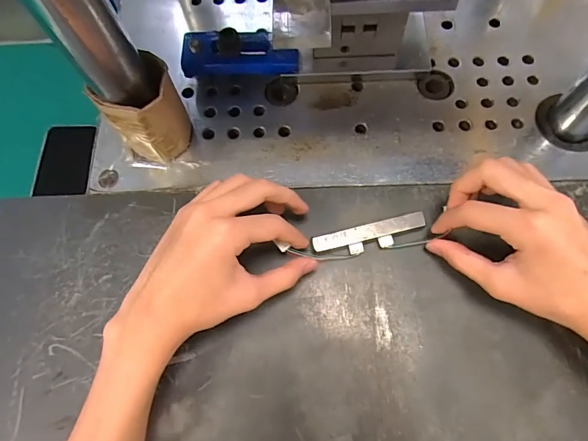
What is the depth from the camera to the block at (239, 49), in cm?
38.7
